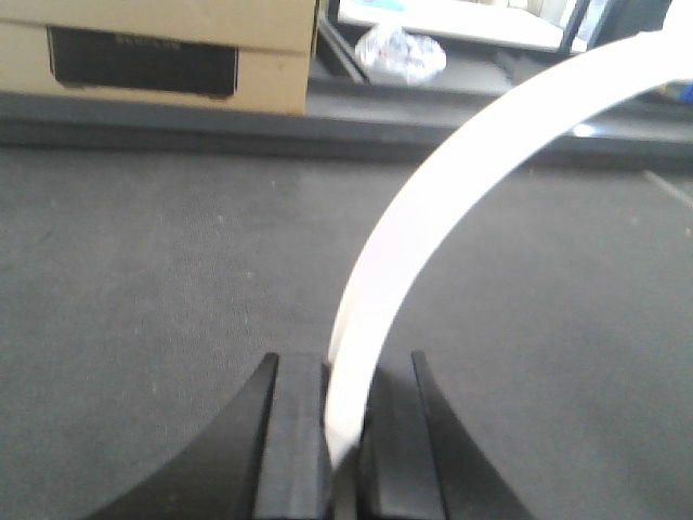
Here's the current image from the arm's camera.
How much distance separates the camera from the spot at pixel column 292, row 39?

77.6 cm

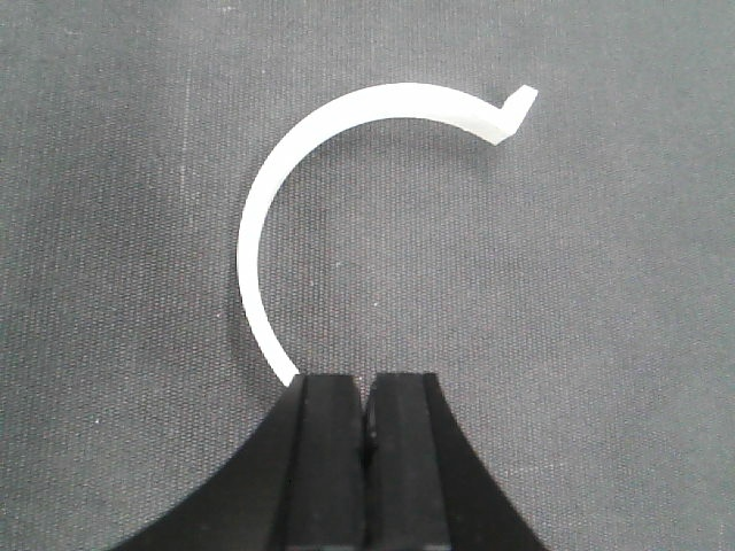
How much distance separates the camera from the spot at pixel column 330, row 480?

7.7 cm

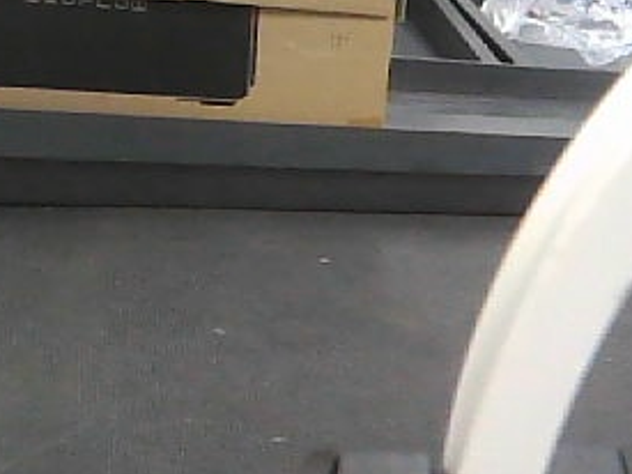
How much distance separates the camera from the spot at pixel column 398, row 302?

81.0 cm

